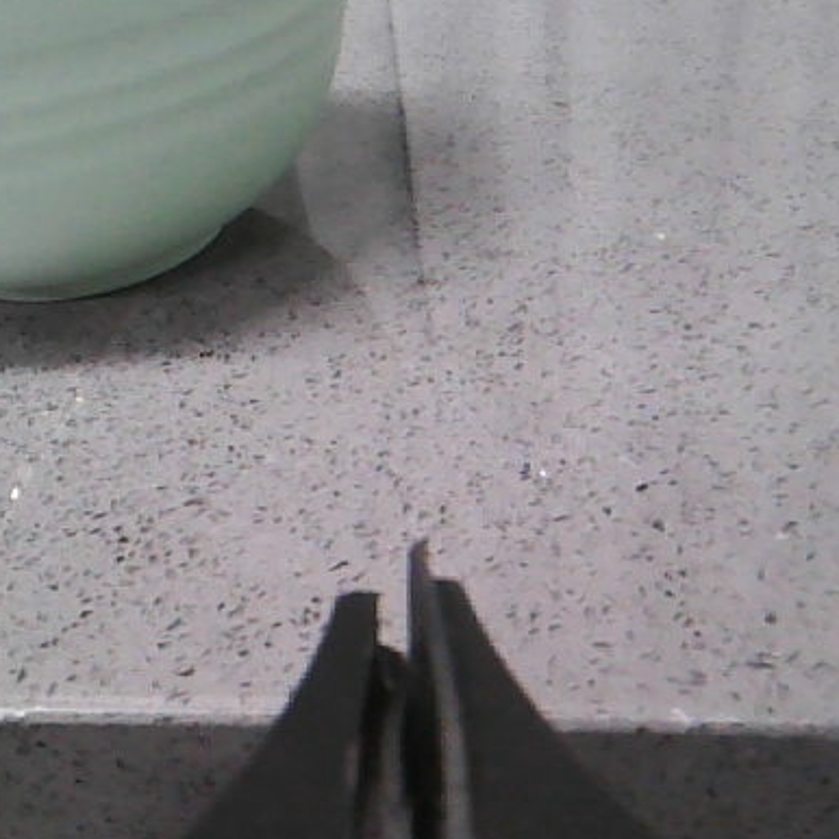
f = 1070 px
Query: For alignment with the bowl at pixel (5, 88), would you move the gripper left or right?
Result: left
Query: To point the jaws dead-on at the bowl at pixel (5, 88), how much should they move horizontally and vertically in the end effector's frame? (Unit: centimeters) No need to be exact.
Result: left by 8 cm / up by 5 cm
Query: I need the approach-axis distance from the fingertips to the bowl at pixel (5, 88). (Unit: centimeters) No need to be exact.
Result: 13 cm
